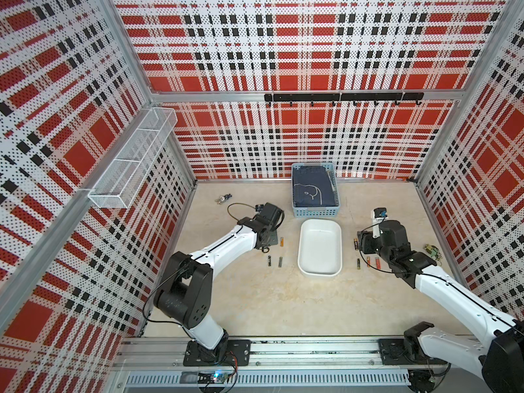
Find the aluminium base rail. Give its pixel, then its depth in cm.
(275, 365), 73.3 cm
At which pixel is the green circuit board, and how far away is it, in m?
(216, 377), 0.703 m
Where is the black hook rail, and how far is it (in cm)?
(398, 96), 90.1 cm
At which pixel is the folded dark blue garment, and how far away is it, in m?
(313, 185), 1.097 m
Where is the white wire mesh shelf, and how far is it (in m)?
(120, 183), 0.707 m
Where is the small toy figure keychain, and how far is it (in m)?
(219, 200), 1.130 m
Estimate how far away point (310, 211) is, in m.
1.049
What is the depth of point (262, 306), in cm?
84.9
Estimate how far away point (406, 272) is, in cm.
58.8
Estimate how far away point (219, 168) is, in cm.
124.8
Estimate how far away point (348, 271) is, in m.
0.928
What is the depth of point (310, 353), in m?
0.759
